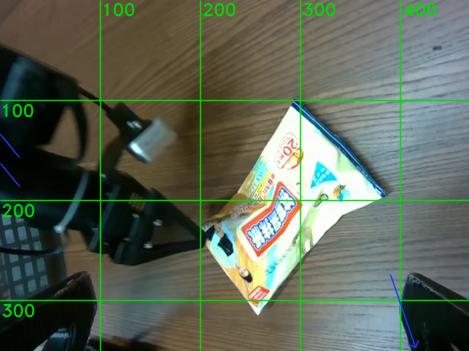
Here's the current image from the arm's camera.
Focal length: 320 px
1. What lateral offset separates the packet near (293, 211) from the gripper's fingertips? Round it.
right: 2 inches
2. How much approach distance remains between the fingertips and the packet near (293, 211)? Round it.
9 inches
